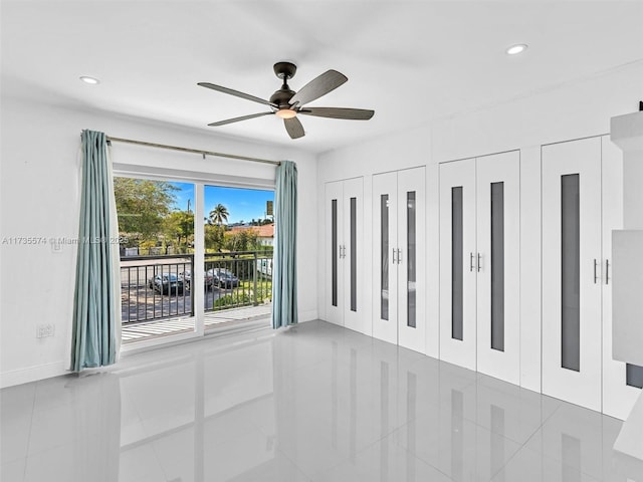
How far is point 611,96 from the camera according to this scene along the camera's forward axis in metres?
2.71

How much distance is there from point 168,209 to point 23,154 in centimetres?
149

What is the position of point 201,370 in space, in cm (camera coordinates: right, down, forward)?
(-121, 130, 359)

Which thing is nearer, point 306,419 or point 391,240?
point 306,419

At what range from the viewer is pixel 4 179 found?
126 inches

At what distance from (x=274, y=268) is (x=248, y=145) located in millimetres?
1709

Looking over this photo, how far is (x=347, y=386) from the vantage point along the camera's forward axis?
3.23 metres

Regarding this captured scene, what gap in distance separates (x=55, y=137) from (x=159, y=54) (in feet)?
5.75

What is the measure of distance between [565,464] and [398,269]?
2.48m

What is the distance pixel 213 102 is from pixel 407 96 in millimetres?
1784

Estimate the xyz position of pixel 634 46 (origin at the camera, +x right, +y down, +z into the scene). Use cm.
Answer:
(205, -128, 234)

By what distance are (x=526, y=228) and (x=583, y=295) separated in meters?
0.69

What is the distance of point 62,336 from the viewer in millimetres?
3500

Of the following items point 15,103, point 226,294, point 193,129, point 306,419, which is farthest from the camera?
point 226,294

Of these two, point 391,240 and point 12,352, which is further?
point 391,240

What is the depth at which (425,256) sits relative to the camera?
13.2 feet

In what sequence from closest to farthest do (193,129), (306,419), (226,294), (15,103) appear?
1. (306,419)
2. (15,103)
3. (193,129)
4. (226,294)

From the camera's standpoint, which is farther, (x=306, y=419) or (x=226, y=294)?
(x=226, y=294)

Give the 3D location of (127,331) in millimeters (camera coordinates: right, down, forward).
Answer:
(-2561, 1198, 4703)

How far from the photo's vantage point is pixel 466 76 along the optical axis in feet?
9.19

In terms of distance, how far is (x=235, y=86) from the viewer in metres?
3.00

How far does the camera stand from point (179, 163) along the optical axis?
4.26 meters

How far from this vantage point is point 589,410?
2807 mm
